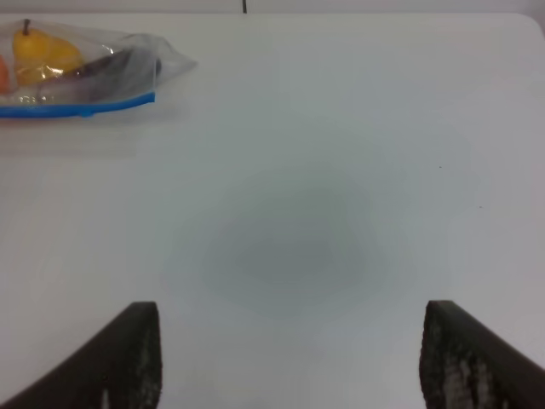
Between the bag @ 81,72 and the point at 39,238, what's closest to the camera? The point at 39,238
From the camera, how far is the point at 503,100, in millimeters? 556 millimeters
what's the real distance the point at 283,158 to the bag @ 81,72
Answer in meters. 0.239 meters
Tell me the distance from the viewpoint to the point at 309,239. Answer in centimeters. 44.4 centimeters
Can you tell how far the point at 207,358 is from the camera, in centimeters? 37.9 centimeters
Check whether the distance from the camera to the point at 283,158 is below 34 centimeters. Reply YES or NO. NO
